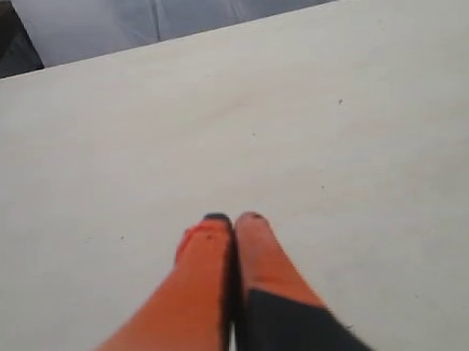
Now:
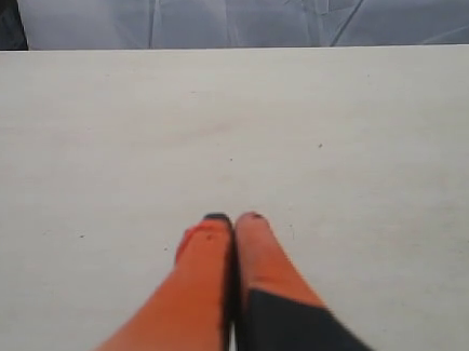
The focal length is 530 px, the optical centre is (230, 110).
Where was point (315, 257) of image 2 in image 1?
[349, 214]
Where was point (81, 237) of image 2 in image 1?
[119, 238]
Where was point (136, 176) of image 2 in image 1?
[163, 169]
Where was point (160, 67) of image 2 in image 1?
[169, 58]
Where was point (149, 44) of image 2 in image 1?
[158, 37]
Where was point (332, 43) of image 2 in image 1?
out of view
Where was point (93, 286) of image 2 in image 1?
[138, 283]
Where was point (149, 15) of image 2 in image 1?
[151, 9]
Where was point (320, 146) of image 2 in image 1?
[339, 102]
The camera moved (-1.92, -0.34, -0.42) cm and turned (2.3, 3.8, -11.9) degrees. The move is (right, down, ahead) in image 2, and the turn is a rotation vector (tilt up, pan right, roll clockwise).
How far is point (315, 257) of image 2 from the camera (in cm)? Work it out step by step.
In image 1: (349, 214)
Lens distortion: small
Without the rotation = (349, 214) rotated by (-2.3, -3.8, 11.9) degrees = (288, 254)
Parallax in x = 288 − 315 = -27 px
Pixels from centre = 288 − 230 = 58 px
Depth = (focal length × move right − pixels from centre × move ahead) ÷ parallax = (530 × (-1.92) − 58 × (-0.42)) ÷ (-27) = (-1017.6 − (-24.36)) ÷ (-27) = -993.24 ÷ (-27) = 36.8 cm
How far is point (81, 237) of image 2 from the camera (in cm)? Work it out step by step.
In image 1: (119, 238)
Lens distortion: small
Without the rotation = (119, 238) rotated by (-2.3, -3.8, 11.9) degrees = (54, 233)
Parallax in x = 54 − 81 = -27 px
Pixels from centre = 54 − 230 = -176 px
Depth = (focal length × move right − pixels from centre × move ahead) ÷ parallax = (530 × (-1.92) − (-176) × (-0.42)) ÷ (-27) = (-1017.6 − 73.92) ÷ (-27) = -1091.52 ÷ (-27) = 40.4 cm
